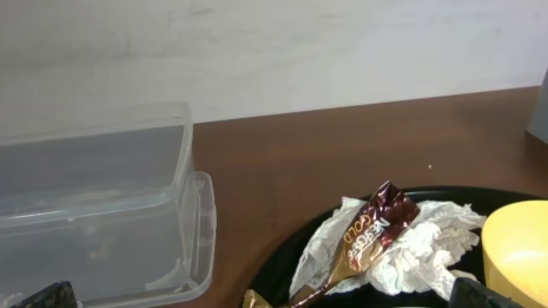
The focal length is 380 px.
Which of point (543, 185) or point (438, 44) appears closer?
point (543, 185)

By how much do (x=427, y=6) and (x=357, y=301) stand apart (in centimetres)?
46.8

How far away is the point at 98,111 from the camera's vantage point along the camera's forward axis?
60.9cm

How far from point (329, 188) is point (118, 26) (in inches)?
15.08

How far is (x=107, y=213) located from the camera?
256mm

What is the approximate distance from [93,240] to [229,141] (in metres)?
0.311

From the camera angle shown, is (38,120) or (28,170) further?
(38,120)

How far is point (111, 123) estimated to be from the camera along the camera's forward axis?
16.71 inches

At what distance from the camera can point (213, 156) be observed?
0.528 meters

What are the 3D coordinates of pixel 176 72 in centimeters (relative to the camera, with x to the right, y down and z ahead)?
(-15.2, -12.5, 59.3)

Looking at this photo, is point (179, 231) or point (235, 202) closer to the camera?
point (179, 231)

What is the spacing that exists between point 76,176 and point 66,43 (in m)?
0.226

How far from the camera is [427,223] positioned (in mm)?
315

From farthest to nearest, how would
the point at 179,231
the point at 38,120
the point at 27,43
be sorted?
1. the point at 38,120
2. the point at 27,43
3. the point at 179,231

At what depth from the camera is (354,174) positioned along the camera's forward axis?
0.463 m

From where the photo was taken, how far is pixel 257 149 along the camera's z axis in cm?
53.7

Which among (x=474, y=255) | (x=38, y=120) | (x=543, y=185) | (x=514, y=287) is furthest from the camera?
(x=38, y=120)

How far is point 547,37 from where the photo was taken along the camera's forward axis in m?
0.617

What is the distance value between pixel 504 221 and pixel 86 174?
436 millimetres

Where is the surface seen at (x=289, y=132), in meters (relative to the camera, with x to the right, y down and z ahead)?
(0.022, -0.031, 0.574)

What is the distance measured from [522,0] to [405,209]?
18.75 inches

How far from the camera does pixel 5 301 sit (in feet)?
0.982

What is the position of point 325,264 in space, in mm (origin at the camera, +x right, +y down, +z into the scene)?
(41, 89, 304)
